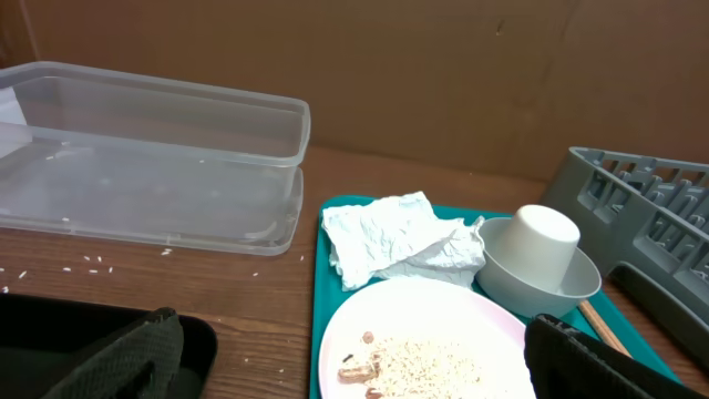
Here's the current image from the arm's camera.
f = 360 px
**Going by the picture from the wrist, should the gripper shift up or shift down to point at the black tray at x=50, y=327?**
To point straight at the black tray at x=50, y=327, the robot's hand shifts in its camera picture down.

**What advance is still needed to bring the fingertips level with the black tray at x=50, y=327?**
The approach-axis offset between the TCP and the black tray at x=50, y=327 is 0.096 m.

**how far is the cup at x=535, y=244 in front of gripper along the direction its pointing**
The approach depth from the fingertips to the cup at x=535, y=244 is about 0.202 m.

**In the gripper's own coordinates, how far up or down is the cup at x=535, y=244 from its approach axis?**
In the gripper frame, the vertical correction needed to align with the cup at x=535, y=244 is 0.105 m down.

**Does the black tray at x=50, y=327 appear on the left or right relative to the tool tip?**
Compared with the jaws, the black tray at x=50, y=327 is off to the left.

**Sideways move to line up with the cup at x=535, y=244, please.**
With respect to the gripper tips, the lateral displacement of the cup at x=535, y=244 is 0.161 m right.

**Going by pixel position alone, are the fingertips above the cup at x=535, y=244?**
No.

